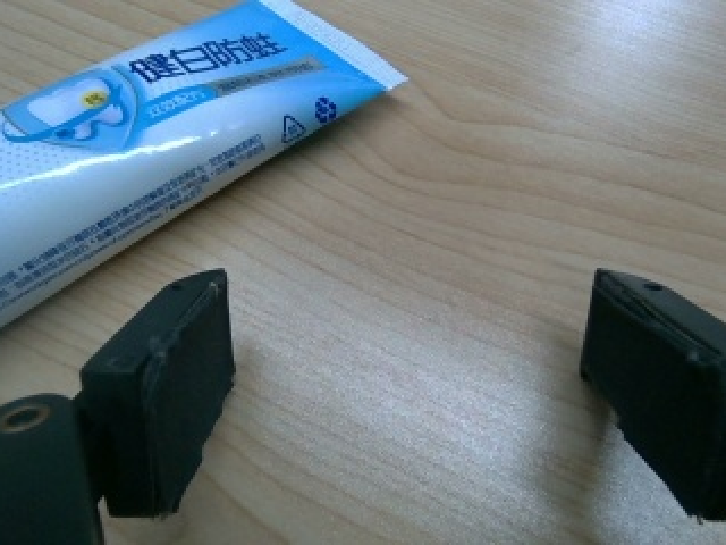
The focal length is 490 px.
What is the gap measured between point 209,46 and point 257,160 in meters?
0.04

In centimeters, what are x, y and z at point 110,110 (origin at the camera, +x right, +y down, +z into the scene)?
(-5.6, -3.6, 10.9)

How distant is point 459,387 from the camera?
0.10 m

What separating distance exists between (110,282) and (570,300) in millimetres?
108

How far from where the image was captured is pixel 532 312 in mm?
112

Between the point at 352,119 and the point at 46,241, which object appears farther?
the point at 352,119

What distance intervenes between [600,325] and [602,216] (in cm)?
5.0

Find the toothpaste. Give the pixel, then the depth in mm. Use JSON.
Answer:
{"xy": [78, 171], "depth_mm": 100}

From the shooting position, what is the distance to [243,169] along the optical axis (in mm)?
120

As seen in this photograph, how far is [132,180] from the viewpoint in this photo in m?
0.10

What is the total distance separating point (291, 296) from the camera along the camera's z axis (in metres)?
0.12

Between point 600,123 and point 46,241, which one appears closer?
point 46,241

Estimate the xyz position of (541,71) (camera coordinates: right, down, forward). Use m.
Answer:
(0.055, -0.061, 0.150)

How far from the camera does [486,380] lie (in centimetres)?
10.5

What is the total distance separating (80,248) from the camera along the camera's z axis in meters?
0.10

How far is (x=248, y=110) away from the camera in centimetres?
11.7

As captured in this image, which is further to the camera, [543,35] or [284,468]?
[543,35]

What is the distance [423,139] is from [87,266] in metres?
0.09
